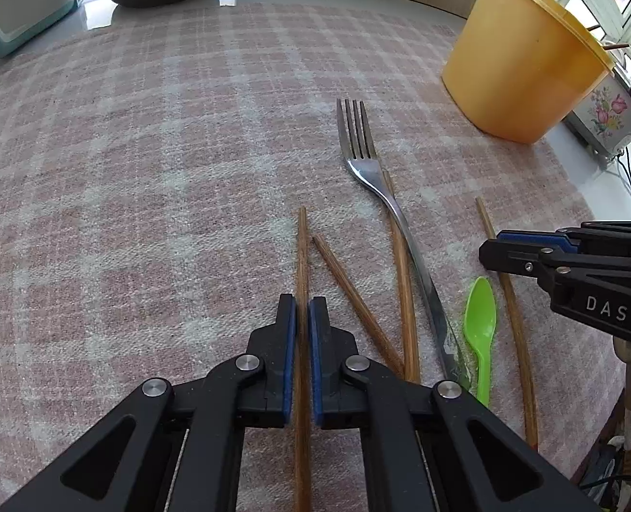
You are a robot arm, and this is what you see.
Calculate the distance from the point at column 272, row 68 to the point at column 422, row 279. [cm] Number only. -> 18.0
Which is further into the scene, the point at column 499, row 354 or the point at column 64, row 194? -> point at column 499, row 354
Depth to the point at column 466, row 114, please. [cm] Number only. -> 22.3
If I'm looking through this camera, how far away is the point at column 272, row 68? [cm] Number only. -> 18.9
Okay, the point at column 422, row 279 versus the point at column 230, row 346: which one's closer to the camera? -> point at column 230, row 346
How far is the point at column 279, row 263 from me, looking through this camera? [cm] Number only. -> 13.8
